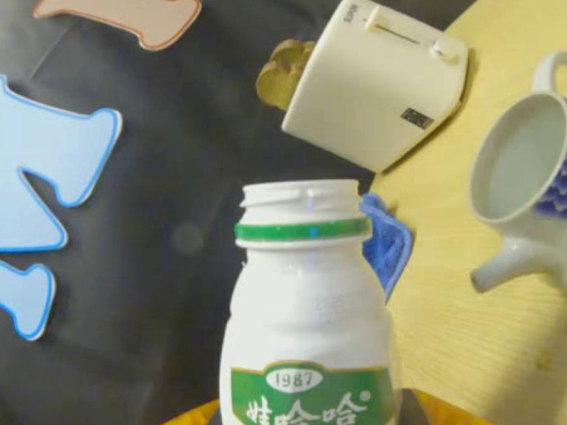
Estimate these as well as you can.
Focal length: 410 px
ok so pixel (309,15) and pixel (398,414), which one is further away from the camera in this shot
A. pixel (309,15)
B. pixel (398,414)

A

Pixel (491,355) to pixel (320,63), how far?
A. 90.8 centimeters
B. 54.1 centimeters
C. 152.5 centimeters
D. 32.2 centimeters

D

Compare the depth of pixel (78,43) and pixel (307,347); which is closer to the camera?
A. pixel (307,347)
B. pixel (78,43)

A

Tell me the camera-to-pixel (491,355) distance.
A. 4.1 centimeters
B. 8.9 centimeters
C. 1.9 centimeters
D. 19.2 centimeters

D

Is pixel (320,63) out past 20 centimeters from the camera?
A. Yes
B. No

A

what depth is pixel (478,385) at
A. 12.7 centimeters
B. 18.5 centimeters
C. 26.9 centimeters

B

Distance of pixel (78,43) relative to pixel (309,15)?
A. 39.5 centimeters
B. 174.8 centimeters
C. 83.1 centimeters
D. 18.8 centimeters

A

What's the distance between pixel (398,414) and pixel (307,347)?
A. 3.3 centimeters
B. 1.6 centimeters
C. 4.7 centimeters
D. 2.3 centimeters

C

